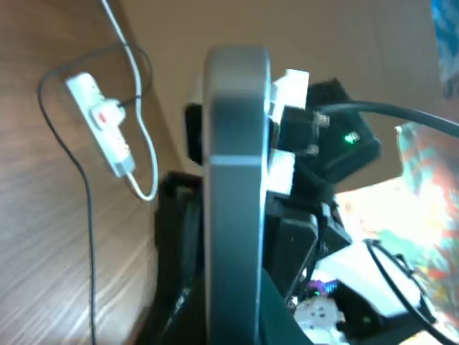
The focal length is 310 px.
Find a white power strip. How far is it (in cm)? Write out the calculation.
Pixel: (102, 113)
Opposite edges: (82, 73), (133, 170)
Apparent span = sqrt((133 - 82)**2 + (170 - 73)**2) = 110 px
Physical span ~ 20.8 cm
Depth = focal length * physical span / apparent span = 310 * 20.8 / 110 = 58.6 cm
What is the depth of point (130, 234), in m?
0.619
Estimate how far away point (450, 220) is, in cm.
237.2
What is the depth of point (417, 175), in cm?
231.7
